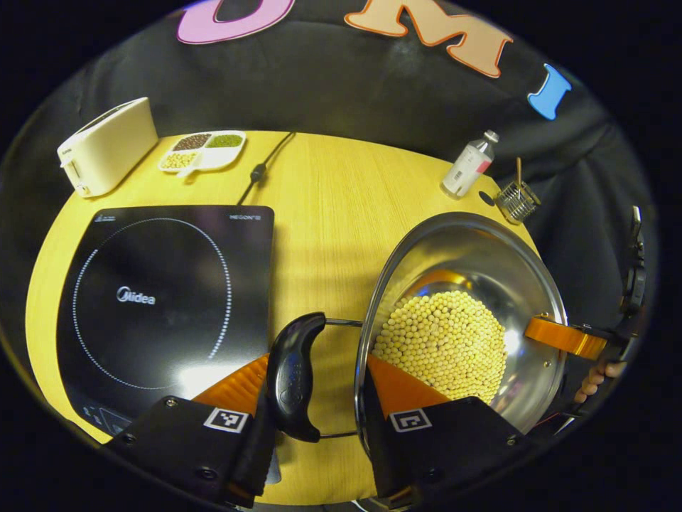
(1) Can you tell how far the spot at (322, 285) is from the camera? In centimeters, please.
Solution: About 26.4 cm
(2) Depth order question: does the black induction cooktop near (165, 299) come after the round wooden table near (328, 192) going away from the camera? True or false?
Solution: False
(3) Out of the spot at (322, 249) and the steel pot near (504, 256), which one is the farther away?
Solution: The spot at (322, 249)
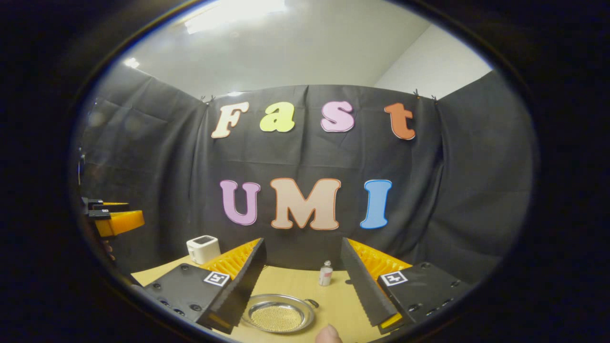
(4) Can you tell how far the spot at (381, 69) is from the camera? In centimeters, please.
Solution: About 125.0 cm
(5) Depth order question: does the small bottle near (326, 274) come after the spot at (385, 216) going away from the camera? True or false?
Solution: False
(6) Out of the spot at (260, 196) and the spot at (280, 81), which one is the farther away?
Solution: The spot at (280, 81)
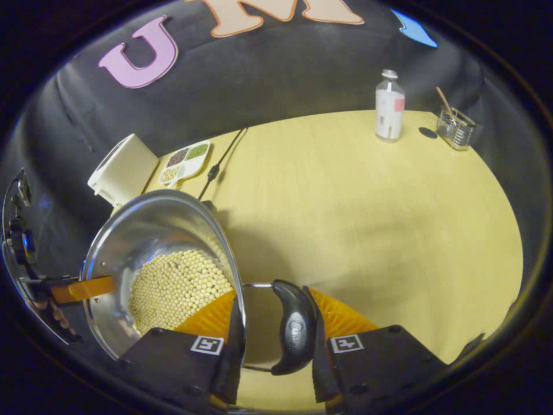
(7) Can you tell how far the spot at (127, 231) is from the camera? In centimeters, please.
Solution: About 19.2 cm
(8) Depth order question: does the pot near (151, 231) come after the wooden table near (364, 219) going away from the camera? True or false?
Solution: False
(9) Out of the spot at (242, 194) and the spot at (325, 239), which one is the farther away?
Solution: The spot at (242, 194)
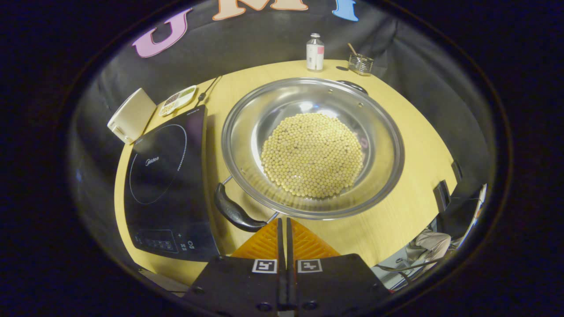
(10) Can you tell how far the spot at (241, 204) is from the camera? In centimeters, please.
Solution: About 21.5 cm
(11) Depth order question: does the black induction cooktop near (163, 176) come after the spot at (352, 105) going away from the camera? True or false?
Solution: False
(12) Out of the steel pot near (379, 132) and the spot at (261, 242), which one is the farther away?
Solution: The steel pot near (379, 132)
